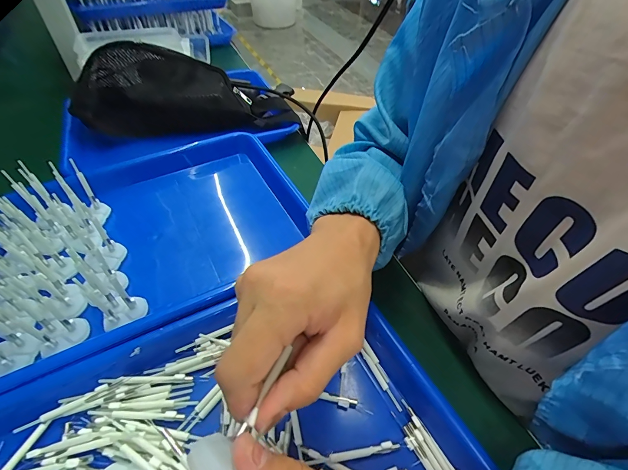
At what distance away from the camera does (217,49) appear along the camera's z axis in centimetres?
74.5

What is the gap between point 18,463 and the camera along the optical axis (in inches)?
9.01

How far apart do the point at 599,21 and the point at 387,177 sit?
0.481 feet

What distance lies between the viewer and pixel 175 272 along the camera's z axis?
1.130ft

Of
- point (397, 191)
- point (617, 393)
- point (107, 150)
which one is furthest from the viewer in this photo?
point (107, 150)

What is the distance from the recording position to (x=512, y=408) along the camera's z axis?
261mm

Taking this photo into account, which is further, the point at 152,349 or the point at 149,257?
the point at 149,257

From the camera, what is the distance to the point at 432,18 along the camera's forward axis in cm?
24.8

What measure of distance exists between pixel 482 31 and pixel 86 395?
1.195ft

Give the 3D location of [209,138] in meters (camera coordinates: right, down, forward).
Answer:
(-0.146, -0.135, 0.462)

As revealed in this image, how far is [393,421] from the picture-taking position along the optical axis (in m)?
0.26

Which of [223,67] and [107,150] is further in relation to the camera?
[223,67]

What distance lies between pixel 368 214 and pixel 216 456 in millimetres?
173

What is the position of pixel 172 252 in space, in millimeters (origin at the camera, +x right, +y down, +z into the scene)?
(-156, 19, 363)

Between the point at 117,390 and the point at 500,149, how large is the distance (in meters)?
0.33

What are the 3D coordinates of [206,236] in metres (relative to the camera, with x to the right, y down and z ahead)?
(-0.122, 0.001, 0.376)

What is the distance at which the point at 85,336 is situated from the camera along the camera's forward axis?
0.29 meters

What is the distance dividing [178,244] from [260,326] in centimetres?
24.6

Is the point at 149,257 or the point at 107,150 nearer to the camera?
the point at 149,257

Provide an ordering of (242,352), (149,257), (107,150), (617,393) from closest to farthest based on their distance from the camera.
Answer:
(242,352) → (617,393) → (149,257) → (107,150)

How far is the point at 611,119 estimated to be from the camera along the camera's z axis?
0.468 ft

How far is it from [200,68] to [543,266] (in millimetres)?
543

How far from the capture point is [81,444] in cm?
23.0
